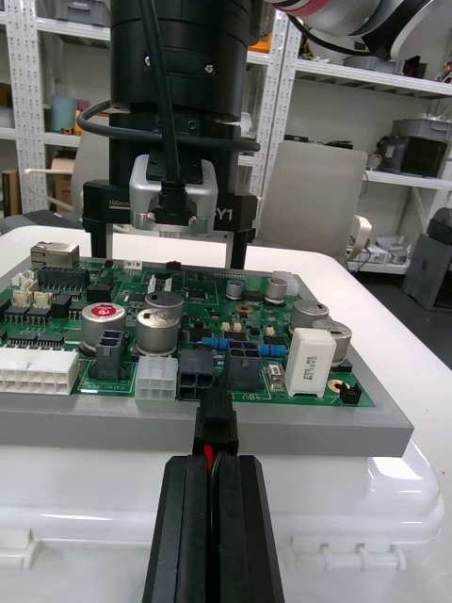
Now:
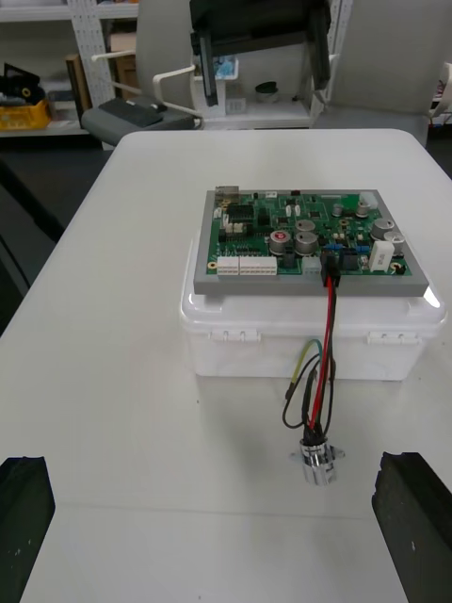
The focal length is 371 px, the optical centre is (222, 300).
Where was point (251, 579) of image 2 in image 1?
out of view
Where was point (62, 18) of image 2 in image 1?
[7, 138]
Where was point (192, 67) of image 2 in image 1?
hidden
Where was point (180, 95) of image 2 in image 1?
hidden
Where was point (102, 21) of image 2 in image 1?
[46, 146]
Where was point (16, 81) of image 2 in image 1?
out of view
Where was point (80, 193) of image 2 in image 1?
out of view
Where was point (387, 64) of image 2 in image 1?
[307, 210]
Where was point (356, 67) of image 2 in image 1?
[279, 209]
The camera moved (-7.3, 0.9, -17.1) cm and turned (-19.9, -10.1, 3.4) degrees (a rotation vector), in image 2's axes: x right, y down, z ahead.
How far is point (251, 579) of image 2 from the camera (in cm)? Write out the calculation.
Match in image 1: out of view, so can't triangulate
Depth by eye ≈ 28.0 cm
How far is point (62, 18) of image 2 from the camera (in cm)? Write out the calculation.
Match in image 1: (7, 138)
Lens distortion: too large to triangulate
Depth by eye ≈ 210.9 cm
